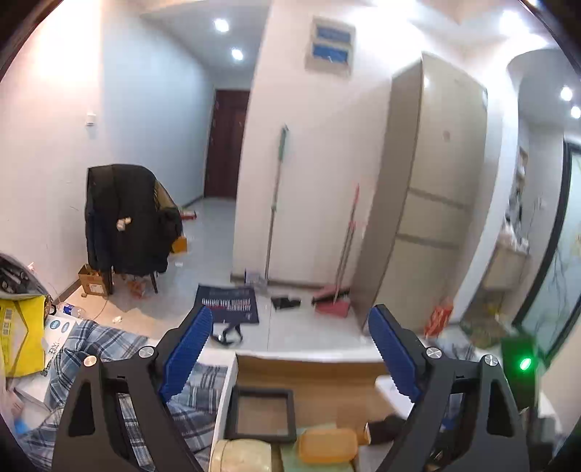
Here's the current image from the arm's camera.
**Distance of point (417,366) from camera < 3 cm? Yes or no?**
No

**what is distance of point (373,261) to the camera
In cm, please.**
135.1 cm

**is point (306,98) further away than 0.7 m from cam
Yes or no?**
Yes

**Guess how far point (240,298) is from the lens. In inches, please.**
59.6 in

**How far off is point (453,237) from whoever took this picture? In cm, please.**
106.3 cm

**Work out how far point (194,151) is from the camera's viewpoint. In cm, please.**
319.7 cm

